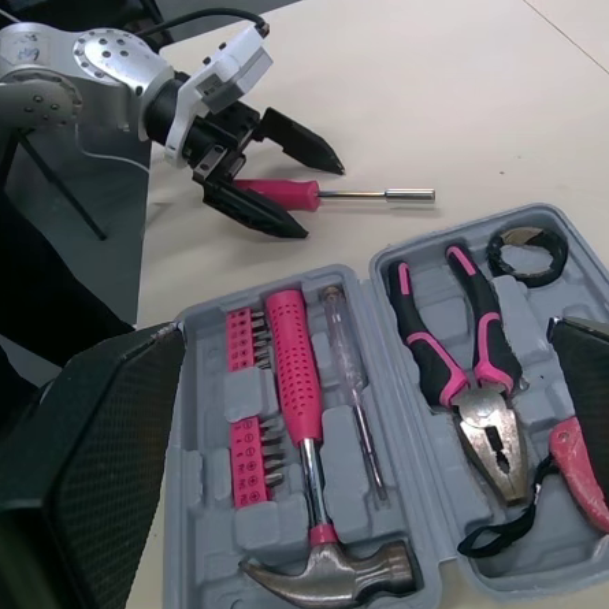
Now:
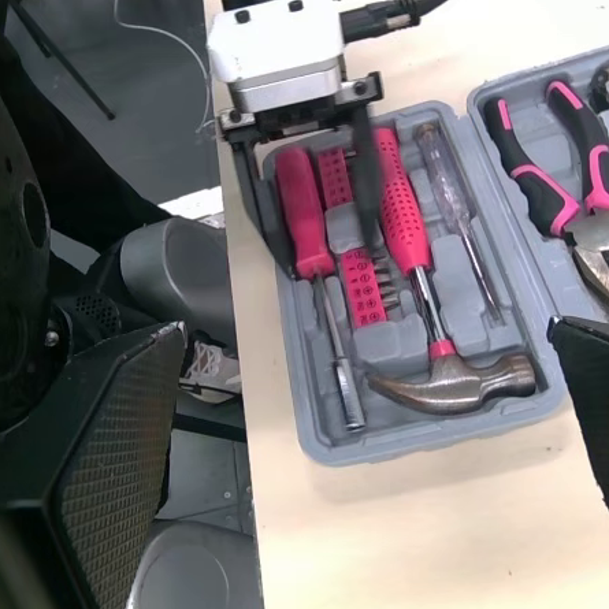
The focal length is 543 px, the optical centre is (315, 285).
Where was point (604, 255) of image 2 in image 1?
[487, 432]
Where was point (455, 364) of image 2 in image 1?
[332, 554]
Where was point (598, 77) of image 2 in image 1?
[493, 243]
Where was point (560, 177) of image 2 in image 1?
[455, 342]
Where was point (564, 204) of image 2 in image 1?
[451, 376]
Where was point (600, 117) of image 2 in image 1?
[492, 283]
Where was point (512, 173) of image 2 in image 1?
[407, 339]
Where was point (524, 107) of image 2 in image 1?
[426, 269]
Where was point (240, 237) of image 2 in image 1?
hidden
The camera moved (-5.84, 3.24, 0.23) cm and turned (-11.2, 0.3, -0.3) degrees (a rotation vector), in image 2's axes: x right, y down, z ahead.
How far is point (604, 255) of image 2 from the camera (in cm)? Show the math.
Match in image 1: (487, 432)
Lens distortion: small
Without the rotation = (487, 432) rotated by (11.2, -0.3, 0.3) degrees = (478, 323)
Shift in x = 478 - 604 = -126 px
Pixels from centre = 478 - 315 = 163 px
Depth = (focal length × move right - pixels from centre × move ahead) / shift = (543 × (-5.84) - 163 × 0.23) / (-126) = (-3171.12 - 37.49) / (-126) = -3208.61 / (-126) = 25.5 cm
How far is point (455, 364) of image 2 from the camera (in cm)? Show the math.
Match in image 1: (332, 554)
Lens distortion: small
Without the rotation = (332, 554) rotated by (11.2, -0.3, 0.3) degrees = (327, 432)
Shift in x = 327 - 455 = -128 px
Pixels from centre = 327 - 315 = 12 px
Depth = (focal length × move right - pixels from centre × move ahead) / shift = (543 × (-5.84) - 12 × 0.23) / (-128) = (-3171.12 - 2.76) / (-128) = -3173.88 / (-128) = 24.8 cm
